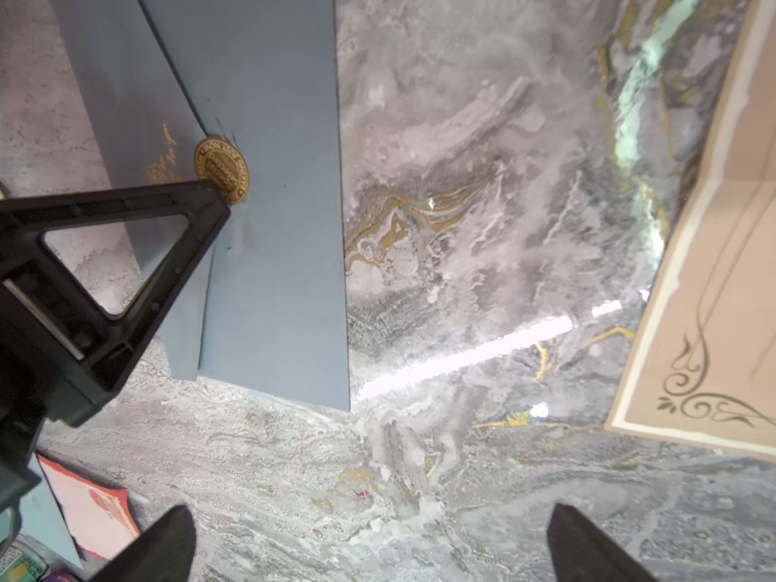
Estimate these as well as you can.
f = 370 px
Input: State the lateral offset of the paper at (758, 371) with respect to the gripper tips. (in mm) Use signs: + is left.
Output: -132
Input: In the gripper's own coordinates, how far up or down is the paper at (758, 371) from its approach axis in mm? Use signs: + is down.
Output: -17
